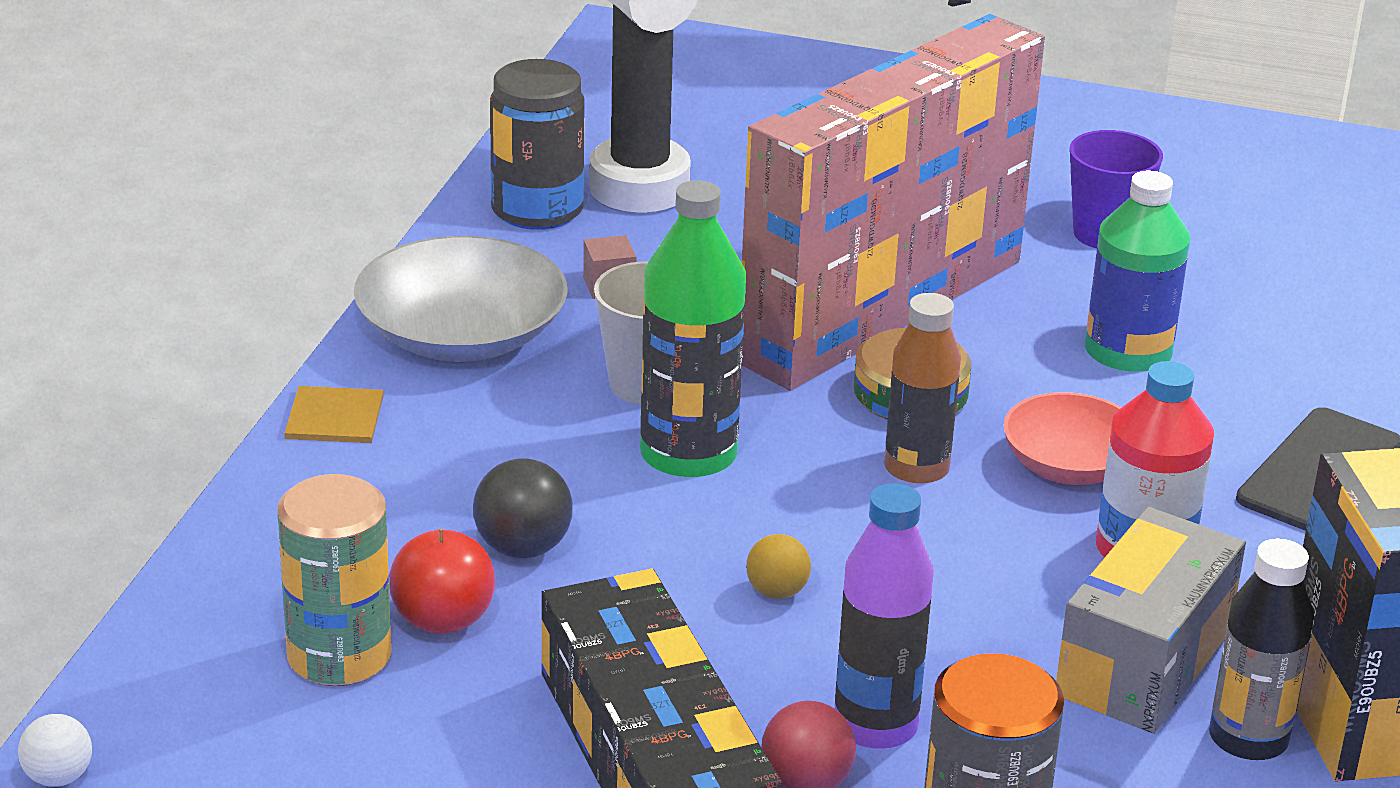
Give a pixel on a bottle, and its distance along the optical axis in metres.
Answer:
(1264,655), 1.618 metres

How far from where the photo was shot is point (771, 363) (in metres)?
1.996

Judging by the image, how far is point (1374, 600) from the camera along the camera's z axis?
1.571m

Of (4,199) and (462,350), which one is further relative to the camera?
(4,199)

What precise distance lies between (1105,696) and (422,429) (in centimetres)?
54.3

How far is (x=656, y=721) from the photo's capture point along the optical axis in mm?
1570

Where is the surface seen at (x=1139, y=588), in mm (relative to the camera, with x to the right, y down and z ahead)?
(274, 121, 1682)

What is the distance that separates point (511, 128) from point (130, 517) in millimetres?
1239

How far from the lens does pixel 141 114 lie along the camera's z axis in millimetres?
4054

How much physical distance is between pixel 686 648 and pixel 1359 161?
976mm

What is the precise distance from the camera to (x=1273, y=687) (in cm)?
163.0

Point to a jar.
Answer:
[537,144]

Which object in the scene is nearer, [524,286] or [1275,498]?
[1275,498]

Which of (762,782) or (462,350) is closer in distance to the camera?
(762,782)

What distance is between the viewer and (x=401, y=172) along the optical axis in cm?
392.9

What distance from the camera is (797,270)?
1.937 m

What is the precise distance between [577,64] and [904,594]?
3.174ft

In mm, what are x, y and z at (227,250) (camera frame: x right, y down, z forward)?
(-653, -198, 3725)

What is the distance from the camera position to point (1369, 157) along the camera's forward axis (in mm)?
2336
